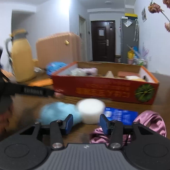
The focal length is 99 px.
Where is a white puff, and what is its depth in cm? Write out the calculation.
Position in the image: (91, 109)
Edge pixels: (78, 111), (104, 111)
Size in the image = 104 - 78 = 26 px
Real size ~ 5.3 cm
Distance = focal length * real size / size in the image = 99 * 5.3 / 26 = 20.2 cm
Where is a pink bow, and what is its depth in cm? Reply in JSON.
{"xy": [150, 122], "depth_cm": 11.3}
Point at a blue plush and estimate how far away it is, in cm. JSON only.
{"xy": [58, 111], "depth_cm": 18.9}
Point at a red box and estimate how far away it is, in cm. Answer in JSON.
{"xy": [105, 89], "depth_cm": 26.9}
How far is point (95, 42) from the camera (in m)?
4.38
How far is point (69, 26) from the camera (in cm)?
232.8
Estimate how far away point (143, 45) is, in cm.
195.7
